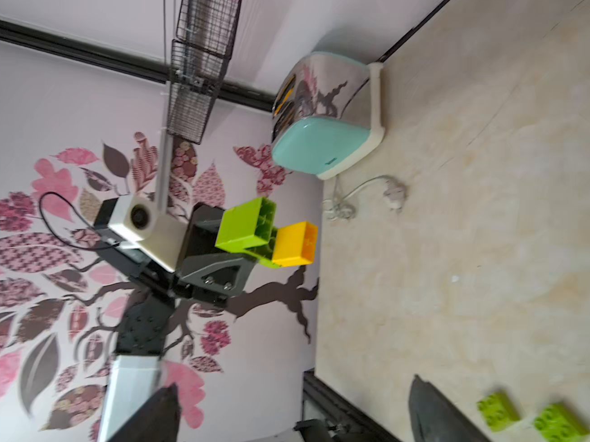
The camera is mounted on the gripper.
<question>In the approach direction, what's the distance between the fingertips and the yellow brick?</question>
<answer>Roughly 0.161 meters.</answer>
